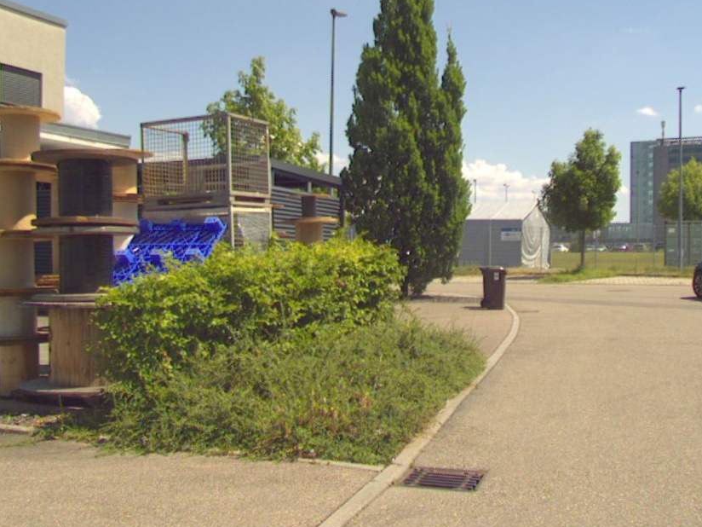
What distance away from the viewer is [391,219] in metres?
21.9

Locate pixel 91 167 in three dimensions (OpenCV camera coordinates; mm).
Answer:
(-2419, -870, 7929)

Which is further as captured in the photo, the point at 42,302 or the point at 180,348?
the point at 42,302

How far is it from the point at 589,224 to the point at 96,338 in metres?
30.1

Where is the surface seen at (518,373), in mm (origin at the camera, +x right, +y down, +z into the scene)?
(1863, 1184, 9443)

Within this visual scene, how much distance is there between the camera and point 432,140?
870 inches

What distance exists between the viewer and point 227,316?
7.27m

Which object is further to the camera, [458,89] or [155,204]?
[458,89]

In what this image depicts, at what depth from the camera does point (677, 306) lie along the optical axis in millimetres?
18656

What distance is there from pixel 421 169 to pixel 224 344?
14.9 m

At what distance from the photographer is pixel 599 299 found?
21084mm

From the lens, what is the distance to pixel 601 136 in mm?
35830

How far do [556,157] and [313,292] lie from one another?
28506mm

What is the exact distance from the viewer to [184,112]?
366 inches

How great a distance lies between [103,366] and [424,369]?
117 inches

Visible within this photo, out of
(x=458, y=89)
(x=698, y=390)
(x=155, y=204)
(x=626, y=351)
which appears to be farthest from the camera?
(x=458, y=89)

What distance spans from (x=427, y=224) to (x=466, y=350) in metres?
12.8

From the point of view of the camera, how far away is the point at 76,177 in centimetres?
800

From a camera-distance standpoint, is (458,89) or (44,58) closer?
(458,89)

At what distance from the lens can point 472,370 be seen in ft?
29.4

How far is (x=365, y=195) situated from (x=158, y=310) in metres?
15.7

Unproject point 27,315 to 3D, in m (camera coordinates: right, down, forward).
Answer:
(-3.24, 0.50, 8.54)

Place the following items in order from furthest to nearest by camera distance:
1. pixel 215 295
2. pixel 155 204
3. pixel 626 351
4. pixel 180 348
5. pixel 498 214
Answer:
pixel 498 214
pixel 626 351
pixel 155 204
pixel 215 295
pixel 180 348
